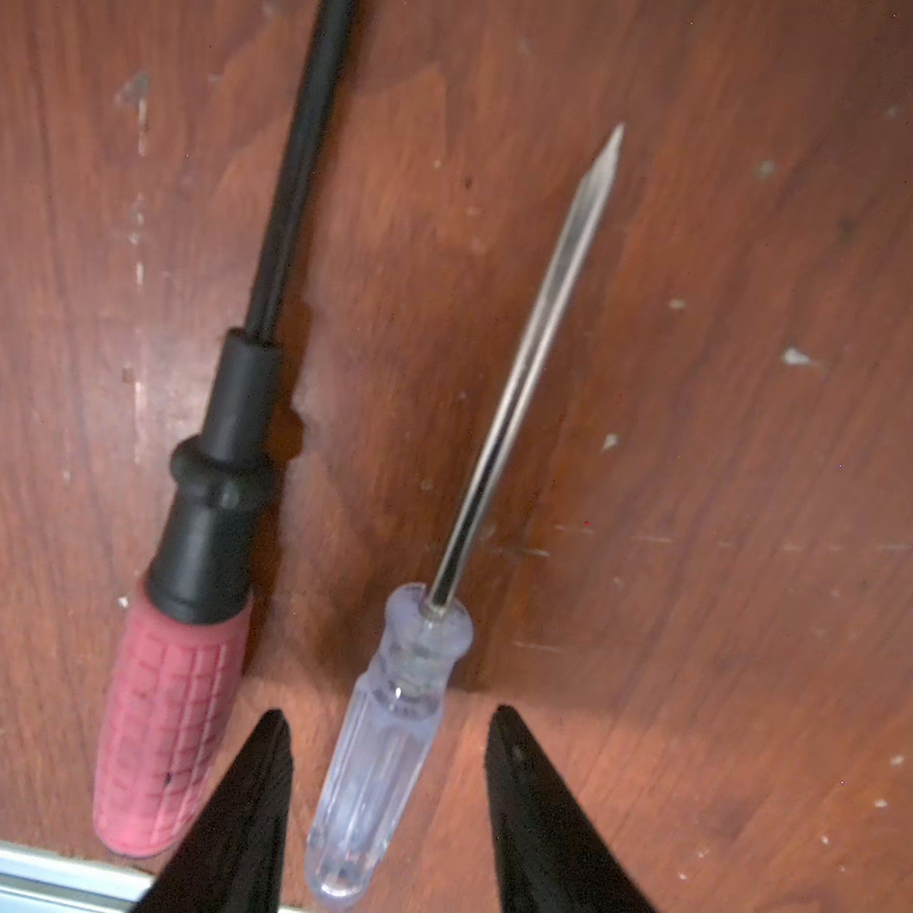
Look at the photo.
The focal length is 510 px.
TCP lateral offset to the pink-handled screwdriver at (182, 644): 0.033 m left
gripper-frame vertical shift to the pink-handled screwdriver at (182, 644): 0.023 m up
